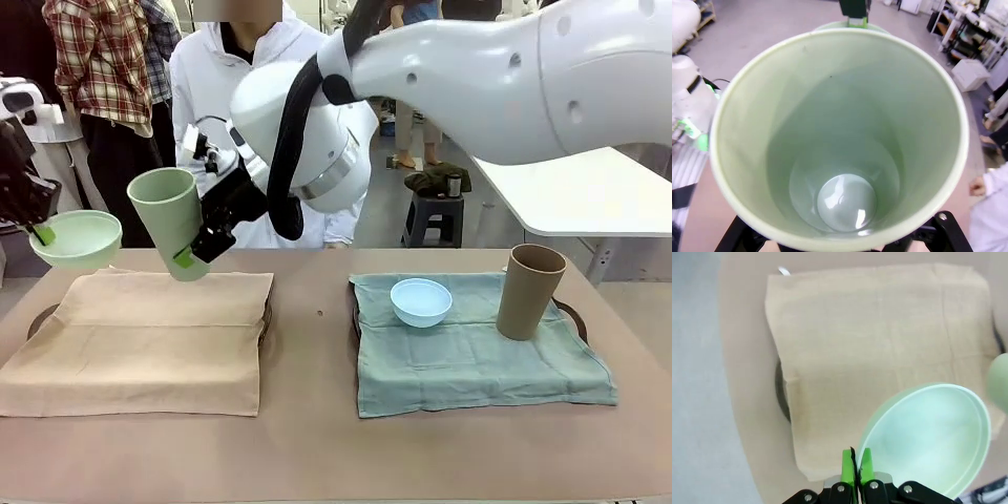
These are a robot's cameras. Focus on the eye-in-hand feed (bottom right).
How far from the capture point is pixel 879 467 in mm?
168

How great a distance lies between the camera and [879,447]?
0.548ft

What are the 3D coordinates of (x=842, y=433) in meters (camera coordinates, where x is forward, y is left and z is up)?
(0.391, -0.004, -0.099)

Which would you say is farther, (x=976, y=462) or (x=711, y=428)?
(x=711, y=428)

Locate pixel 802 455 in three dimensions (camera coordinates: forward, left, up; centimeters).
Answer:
(39.0, 7.0, -14.4)

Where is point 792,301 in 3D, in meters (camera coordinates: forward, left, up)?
(0.365, 0.084, 0.133)

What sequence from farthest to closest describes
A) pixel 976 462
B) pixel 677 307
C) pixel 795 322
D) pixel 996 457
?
pixel 677 307 > pixel 996 457 > pixel 795 322 > pixel 976 462

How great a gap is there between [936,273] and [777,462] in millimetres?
488

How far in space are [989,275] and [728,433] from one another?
3.616ft

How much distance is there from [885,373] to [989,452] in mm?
357

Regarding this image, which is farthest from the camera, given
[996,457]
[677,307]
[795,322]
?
[677,307]

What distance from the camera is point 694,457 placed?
0.879 metres

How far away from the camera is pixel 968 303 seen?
39.6 cm

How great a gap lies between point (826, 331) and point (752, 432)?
229 mm

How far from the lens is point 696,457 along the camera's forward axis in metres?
0.880

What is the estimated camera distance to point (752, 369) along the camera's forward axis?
0.374 meters

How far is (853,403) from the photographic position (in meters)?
0.387

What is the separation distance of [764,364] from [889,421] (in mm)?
278

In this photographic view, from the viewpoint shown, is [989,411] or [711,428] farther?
[711,428]

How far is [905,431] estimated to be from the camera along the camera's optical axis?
0.167 metres

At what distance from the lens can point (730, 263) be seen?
352 mm

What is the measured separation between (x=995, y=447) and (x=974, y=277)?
41.4 centimetres

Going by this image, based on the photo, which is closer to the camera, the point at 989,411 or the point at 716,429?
the point at 989,411
